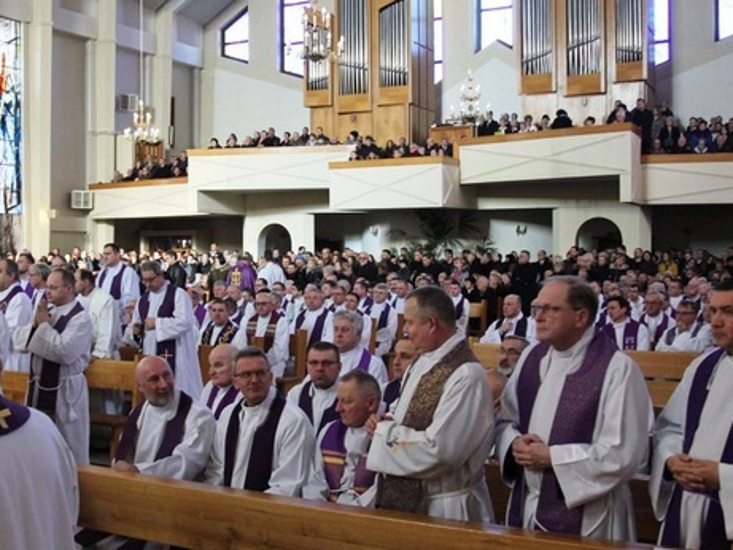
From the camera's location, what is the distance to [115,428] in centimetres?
769

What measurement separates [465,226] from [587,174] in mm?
4560

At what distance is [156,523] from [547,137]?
16.0m

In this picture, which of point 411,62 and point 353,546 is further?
point 411,62

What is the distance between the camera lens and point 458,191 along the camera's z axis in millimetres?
20250

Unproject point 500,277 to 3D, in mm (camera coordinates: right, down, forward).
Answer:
(2062, 40, 15223)

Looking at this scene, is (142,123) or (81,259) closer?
(81,259)

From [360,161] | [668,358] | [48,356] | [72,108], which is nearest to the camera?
[48,356]

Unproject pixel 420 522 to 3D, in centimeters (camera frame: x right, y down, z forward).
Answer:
(17, 79, 312)

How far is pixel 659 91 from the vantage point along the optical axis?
23.2 meters

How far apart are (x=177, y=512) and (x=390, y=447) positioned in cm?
83

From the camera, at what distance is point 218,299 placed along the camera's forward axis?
33.1 ft

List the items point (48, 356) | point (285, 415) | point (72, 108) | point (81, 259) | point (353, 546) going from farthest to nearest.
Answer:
point (72, 108)
point (81, 259)
point (48, 356)
point (285, 415)
point (353, 546)

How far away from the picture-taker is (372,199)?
65.9 feet

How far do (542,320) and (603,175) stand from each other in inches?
606

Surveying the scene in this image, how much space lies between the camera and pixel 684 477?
3.31 m

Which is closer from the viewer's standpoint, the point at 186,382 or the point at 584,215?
the point at 186,382

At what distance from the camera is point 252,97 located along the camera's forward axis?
90.7 ft

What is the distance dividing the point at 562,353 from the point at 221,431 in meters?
1.70

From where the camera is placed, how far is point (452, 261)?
18010 mm

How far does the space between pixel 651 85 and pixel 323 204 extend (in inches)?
309

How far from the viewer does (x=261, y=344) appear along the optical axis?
32.0 ft

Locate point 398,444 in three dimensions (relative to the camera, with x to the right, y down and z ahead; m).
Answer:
(0.11, 0.60, 3.45)
